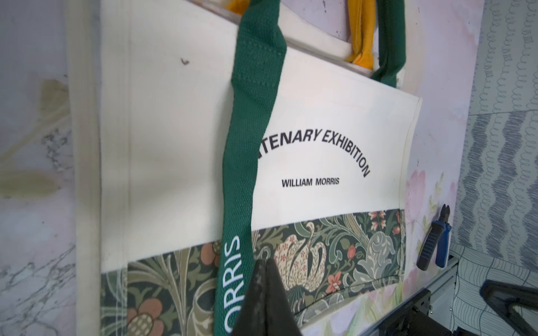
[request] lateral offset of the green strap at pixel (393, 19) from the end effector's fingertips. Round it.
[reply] 14 centimetres right.
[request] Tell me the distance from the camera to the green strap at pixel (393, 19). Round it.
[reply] Approximately 20 centimetres.
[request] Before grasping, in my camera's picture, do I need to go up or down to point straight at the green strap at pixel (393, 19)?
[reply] Up.
